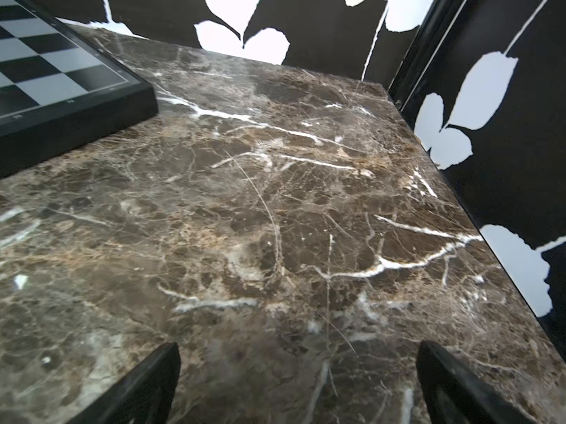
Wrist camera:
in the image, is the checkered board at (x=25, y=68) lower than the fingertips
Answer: No.
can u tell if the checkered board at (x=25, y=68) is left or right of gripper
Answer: Left.
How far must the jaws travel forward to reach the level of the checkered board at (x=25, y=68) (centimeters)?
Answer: 15.4 cm.
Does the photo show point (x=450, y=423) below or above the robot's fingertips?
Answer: Below.
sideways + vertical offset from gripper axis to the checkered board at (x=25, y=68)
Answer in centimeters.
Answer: 21.5 cm left and 10.2 cm up.
